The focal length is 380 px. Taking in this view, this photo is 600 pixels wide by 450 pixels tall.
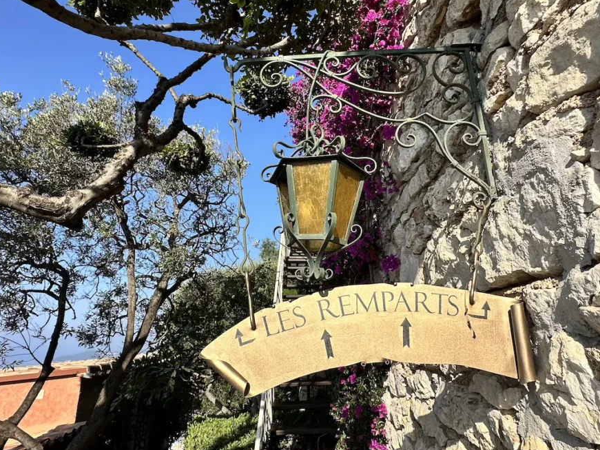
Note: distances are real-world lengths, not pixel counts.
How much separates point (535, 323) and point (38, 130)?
9.18m

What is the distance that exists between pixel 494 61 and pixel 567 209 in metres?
0.83

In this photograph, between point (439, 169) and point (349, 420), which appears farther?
point (349, 420)

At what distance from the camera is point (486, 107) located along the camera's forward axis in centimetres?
172

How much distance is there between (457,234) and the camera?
1989 mm

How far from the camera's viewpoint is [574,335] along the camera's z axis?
3.85 feet

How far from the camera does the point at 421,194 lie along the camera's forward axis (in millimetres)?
2633

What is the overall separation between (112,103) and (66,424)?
867 cm

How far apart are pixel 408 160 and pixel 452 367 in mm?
1523

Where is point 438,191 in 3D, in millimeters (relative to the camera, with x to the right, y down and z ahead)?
(862, -210, 2307)

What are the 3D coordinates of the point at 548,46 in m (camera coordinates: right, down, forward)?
(0.91, -0.65, 1.33)

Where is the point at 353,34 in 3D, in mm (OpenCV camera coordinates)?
(602, -2146, 4189)

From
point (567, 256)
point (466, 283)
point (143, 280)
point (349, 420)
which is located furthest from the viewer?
point (143, 280)

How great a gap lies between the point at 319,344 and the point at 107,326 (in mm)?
8335

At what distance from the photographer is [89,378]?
36.2 ft

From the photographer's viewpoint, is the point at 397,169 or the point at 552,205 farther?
the point at 397,169

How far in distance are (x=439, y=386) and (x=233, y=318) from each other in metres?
7.49

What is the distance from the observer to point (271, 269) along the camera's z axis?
11334mm

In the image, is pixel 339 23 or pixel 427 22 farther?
pixel 339 23

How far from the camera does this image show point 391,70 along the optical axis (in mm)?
3400

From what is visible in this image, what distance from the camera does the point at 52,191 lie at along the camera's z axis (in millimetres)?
7290

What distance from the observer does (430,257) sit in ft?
7.73

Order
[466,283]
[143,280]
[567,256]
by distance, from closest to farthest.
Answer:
[567,256] < [466,283] < [143,280]
